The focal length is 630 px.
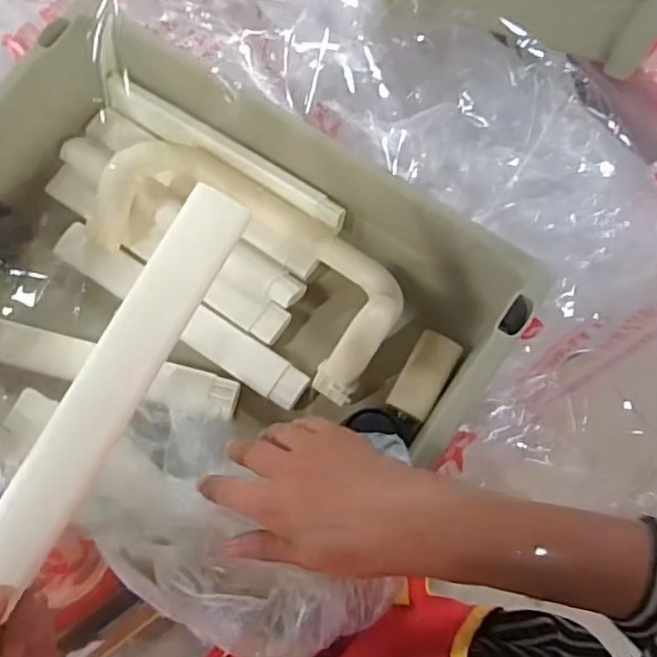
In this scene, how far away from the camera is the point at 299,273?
53.3cm

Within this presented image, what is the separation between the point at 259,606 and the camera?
36.3 cm

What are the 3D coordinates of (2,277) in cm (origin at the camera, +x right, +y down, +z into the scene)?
(-29.1, -4.6, 56.3)

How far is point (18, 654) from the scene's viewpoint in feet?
1.098

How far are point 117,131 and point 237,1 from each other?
0.681 ft

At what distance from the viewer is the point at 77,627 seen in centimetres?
65.7

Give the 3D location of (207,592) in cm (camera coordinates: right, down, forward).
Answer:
(-7.2, 15.7, 37.1)

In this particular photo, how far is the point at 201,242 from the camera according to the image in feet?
1.134

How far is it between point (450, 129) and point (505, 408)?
270 millimetres

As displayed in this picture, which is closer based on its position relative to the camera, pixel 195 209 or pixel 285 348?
pixel 195 209

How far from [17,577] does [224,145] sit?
379 millimetres

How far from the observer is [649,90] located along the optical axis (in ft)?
2.525

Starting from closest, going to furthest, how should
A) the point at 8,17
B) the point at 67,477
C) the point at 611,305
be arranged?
the point at 67,477 < the point at 611,305 < the point at 8,17

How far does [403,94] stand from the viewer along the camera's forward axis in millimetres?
612

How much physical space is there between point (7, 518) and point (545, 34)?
0.698m

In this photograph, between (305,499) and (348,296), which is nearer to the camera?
(305,499)

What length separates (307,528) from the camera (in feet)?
1.135

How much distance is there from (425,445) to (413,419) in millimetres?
69

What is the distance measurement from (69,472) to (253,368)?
8.12 inches

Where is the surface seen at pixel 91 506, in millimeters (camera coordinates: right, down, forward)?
(-159, 120, 421)

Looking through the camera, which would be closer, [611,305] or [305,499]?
[305,499]

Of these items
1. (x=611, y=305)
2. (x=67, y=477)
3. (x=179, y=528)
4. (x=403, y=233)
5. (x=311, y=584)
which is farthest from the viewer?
(x=611, y=305)

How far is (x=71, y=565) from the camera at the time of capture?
0.583 meters
